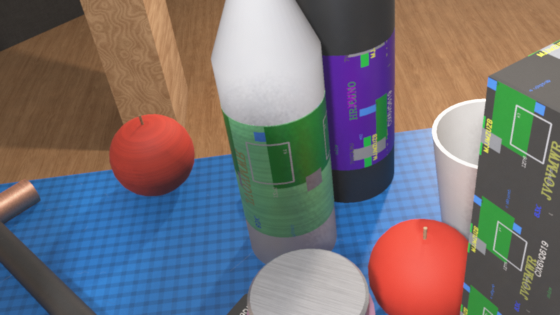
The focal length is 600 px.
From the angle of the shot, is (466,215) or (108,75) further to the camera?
(108,75)

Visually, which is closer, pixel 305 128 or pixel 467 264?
pixel 467 264

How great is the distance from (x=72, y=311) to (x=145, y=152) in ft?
0.500

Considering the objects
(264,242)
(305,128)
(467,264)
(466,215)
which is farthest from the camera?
(264,242)

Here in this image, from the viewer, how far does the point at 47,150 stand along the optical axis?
211.6 cm

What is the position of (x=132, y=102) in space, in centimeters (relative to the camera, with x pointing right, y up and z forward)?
(-47.3, 17.7, 192.6)

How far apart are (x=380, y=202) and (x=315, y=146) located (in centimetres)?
14.4

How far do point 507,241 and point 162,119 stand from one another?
1.261 feet

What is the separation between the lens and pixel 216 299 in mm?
486

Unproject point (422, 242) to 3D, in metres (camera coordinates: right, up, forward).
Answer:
(0.097, -0.058, 0.412)

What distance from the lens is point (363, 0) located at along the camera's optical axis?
1.414ft

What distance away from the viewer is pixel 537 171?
8.64 inches

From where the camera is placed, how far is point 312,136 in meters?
0.425

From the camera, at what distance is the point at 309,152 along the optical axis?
430 mm

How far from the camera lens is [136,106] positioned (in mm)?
1937

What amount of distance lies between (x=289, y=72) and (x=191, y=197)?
0.787ft

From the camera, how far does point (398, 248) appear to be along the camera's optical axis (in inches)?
16.33

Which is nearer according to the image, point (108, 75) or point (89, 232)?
point (89, 232)

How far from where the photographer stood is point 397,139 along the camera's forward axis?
617 millimetres

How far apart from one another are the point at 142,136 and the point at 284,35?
220 millimetres

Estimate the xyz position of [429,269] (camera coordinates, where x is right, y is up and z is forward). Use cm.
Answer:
(10.0, -7.4, 40.0)

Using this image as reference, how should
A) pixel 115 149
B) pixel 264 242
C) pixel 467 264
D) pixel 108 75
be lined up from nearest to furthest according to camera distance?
pixel 467 264 → pixel 264 242 → pixel 115 149 → pixel 108 75
